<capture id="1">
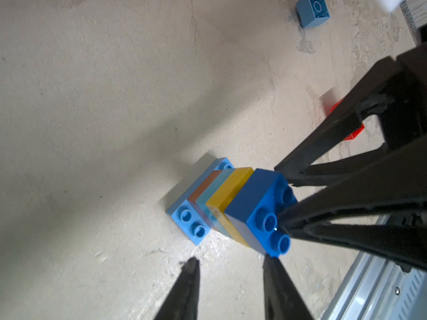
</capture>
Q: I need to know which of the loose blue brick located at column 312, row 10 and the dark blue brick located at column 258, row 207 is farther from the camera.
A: The loose blue brick.
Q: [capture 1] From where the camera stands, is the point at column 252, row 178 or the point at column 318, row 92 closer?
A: The point at column 252, row 178.
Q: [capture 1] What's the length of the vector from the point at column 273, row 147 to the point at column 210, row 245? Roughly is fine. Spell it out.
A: Eleven centimetres.
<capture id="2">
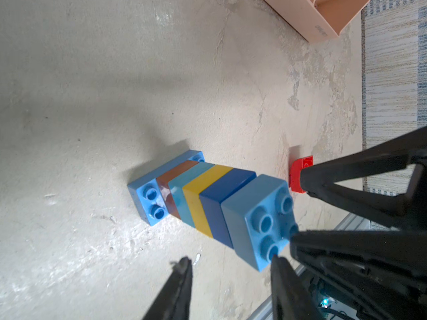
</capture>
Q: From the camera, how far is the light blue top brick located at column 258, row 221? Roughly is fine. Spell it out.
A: Ten centimetres.
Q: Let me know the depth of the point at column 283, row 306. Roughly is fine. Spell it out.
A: Eight centimetres.
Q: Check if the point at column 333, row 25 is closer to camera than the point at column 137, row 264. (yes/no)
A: No.
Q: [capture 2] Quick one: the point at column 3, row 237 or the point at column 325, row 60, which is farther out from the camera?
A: The point at column 325, row 60.
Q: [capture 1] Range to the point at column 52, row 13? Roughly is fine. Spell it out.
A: Sixteen centimetres.
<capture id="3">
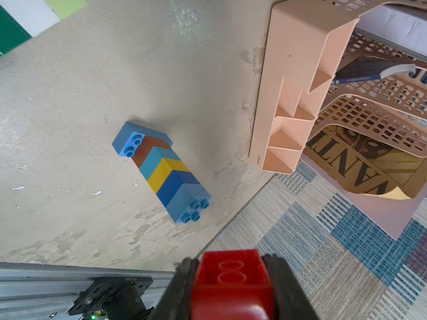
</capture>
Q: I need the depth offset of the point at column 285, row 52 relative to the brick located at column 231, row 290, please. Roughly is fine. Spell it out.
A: Twenty-one centimetres.
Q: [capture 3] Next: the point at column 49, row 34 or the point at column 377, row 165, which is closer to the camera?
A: The point at column 49, row 34.
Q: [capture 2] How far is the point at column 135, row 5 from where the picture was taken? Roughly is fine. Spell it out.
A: Seventeen centimetres.
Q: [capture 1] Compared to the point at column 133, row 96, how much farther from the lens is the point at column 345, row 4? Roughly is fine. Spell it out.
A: Fourteen centimetres.
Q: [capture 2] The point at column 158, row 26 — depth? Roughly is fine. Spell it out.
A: Nineteen centimetres.
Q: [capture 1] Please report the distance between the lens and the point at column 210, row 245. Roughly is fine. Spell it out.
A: Twenty centimetres.
